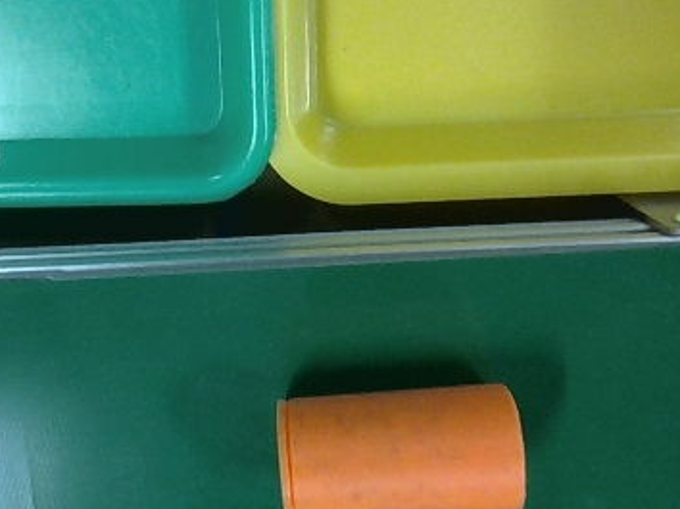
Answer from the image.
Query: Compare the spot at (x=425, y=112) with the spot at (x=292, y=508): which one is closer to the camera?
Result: the spot at (x=292, y=508)
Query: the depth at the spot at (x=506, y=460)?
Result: 304 millimeters
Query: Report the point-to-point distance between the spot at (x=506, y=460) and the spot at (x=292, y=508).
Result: 74 millimeters
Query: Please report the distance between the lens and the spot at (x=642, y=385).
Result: 336 millimeters
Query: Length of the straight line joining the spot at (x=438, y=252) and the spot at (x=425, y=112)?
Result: 74 millimeters
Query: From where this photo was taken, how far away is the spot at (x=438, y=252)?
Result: 312 millimeters
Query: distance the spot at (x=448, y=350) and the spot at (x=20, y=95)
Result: 191 millimeters
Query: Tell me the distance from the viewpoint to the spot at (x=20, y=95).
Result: 343 millimeters
